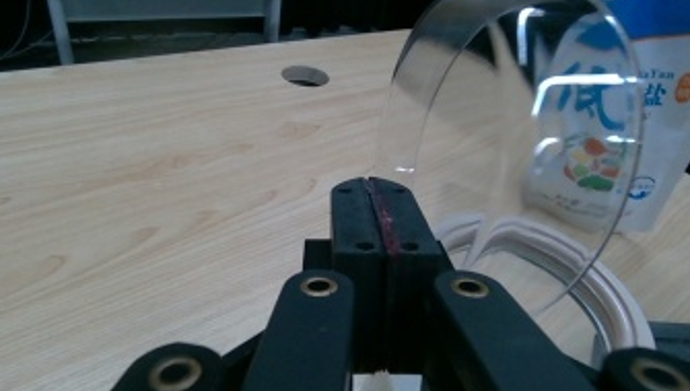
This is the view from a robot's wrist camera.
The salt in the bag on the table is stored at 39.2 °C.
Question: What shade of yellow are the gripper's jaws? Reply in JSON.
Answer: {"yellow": false, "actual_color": "black"}

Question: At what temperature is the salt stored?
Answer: The salt is stored at 39.2 °C.

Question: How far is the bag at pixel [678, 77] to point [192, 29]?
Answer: 1.634 m

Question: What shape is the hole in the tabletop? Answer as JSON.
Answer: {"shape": "round"}

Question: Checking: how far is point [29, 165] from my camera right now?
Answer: 0.284 m

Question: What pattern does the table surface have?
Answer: Light wood grain

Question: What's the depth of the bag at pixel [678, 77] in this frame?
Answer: 0.281 m

